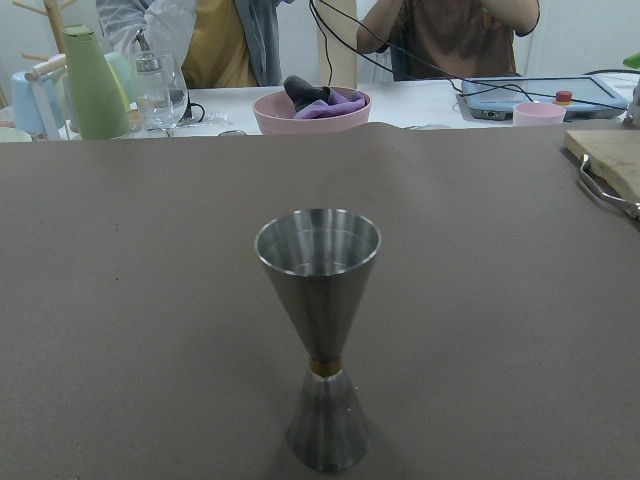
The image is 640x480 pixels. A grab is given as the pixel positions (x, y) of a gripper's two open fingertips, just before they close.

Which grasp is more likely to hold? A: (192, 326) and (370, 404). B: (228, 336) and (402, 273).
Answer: B

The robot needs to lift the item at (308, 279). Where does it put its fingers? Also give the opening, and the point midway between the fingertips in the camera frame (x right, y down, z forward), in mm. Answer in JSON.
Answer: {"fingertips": [[235, 306], [408, 296]], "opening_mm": 71, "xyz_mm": [1, 24, 190]}

